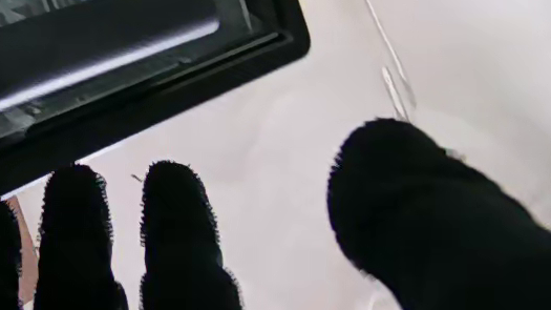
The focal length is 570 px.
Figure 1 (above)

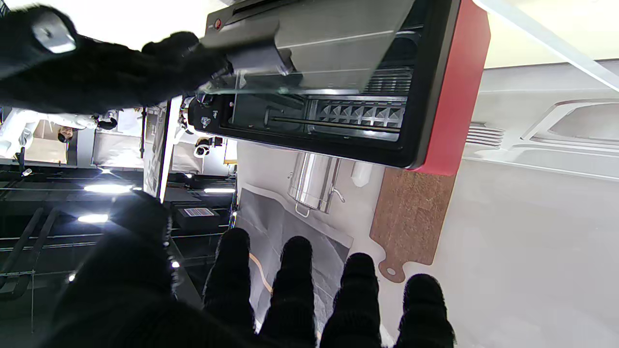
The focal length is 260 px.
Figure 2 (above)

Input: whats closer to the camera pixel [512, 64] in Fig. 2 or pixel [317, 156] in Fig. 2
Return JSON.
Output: {"result": "pixel [512, 64] in Fig. 2"}
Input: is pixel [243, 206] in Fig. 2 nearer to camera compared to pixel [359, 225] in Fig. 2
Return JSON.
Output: {"result": false}
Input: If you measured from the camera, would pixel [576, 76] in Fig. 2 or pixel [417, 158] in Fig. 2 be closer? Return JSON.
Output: {"result": "pixel [417, 158] in Fig. 2"}
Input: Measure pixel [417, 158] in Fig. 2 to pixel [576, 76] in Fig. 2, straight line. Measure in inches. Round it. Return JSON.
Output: {"result_in": 16}
